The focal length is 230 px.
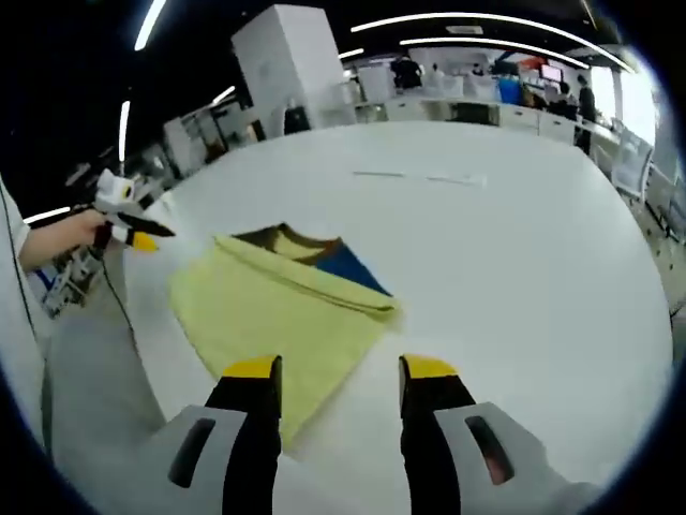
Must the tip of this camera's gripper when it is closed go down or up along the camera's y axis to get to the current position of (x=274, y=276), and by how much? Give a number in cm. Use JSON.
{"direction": "up", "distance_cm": 3.2}

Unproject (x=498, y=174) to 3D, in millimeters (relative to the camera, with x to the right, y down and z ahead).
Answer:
(331, -174, 364)

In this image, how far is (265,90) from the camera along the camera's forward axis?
8.140ft

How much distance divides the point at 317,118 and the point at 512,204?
2867mm

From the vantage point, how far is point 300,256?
0.309m

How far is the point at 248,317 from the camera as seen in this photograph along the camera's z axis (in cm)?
24.7

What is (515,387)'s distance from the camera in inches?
4.80

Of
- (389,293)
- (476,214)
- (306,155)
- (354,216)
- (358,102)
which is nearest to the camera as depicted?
(389,293)

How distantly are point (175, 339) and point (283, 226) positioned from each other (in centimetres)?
25.3

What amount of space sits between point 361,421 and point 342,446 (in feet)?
0.089

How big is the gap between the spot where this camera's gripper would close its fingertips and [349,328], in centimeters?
7.7

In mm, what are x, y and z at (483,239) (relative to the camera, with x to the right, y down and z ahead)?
(188, -24, 253)

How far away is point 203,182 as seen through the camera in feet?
3.317

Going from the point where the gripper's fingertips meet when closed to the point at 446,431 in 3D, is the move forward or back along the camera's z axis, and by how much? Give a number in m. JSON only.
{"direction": "back", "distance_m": 0.079}

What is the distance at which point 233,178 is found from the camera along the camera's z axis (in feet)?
2.679

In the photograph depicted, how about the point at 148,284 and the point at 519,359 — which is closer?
the point at 519,359

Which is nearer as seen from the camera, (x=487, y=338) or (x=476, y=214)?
(x=487, y=338)

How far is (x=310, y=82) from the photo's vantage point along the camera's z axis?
89.16 inches

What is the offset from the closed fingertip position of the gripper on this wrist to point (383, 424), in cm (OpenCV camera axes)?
(2.3, 7.3, 1.2)

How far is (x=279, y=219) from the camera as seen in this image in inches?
16.68

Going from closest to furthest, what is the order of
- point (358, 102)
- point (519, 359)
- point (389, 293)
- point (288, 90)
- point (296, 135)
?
point (519, 359) < point (389, 293) < point (296, 135) < point (358, 102) < point (288, 90)

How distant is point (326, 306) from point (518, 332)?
19.7cm

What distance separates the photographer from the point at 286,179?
1.945 ft

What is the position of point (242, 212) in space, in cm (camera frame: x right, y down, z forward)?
(-23.0, -10.8, 50.4)

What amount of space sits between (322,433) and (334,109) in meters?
3.299

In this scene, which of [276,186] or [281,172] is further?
[281,172]

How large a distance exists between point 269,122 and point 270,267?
3389 mm
